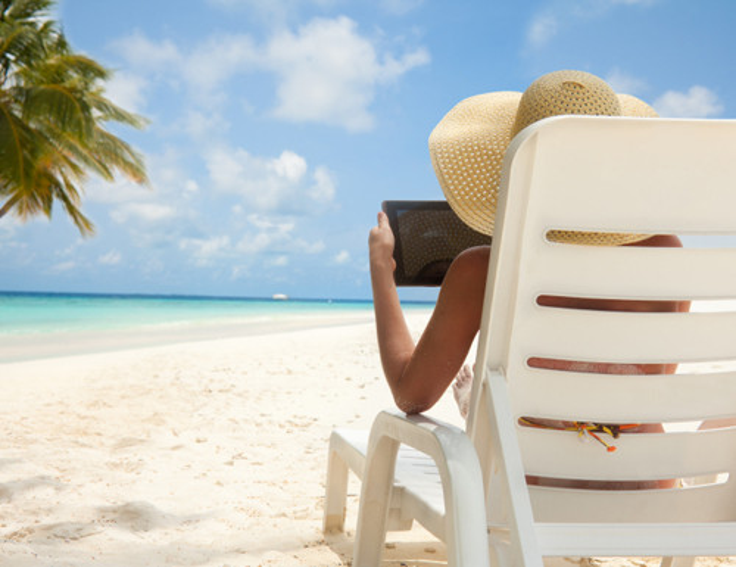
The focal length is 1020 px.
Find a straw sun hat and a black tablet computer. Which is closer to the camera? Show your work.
Straw sun hat: at (495, 130), depth ≈ 172.6 cm
Black tablet computer: at (427, 239), depth ≈ 215.3 cm
Comparison: 172.6 < 215.3
Closer to the camera: straw sun hat
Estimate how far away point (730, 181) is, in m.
1.495
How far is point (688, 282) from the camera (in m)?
1.535
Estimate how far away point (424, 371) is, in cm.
164.3
